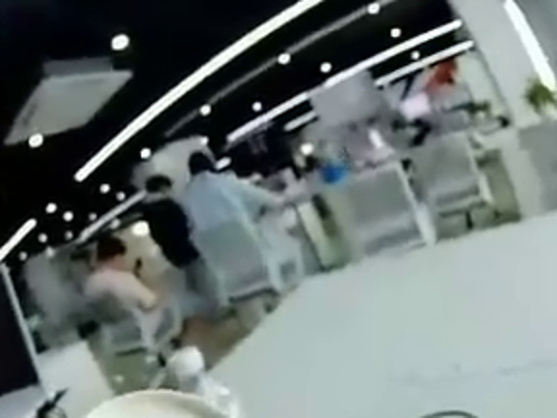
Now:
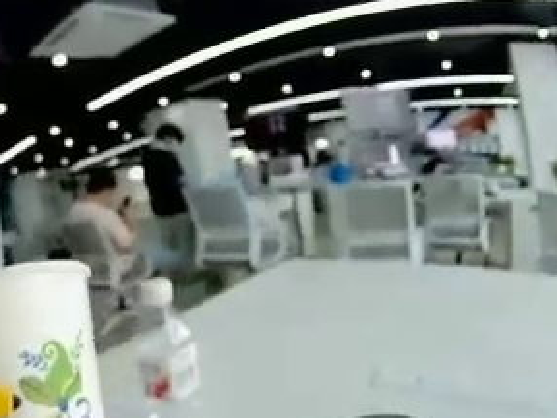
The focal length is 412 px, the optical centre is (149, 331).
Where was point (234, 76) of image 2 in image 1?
[205, 109]
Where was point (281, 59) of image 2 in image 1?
[243, 79]
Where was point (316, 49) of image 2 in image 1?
[272, 59]
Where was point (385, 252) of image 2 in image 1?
[397, 237]
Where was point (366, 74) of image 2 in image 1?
[326, 68]
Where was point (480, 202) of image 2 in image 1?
[470, 157]
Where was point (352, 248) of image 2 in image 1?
[365, 244]
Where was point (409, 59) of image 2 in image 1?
[359, 39]
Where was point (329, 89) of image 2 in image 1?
[296, 94]
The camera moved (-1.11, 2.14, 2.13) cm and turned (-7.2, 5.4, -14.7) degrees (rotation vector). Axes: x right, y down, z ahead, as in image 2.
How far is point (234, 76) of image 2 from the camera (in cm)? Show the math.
Same point in image 1: (205, 109)
Lens distortion: too large to triangulate
Depth: about 469.9 cm
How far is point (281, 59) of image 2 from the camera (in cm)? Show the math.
Same point in image 1: (243, 79)
Lens distortion: too large to triangulate
Depth: about 417.0 cm
